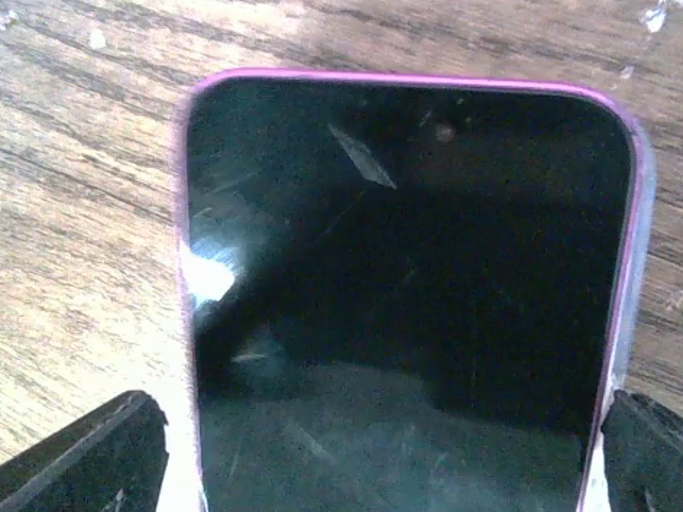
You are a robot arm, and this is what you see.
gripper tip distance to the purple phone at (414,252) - 30 millimeters
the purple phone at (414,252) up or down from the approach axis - up
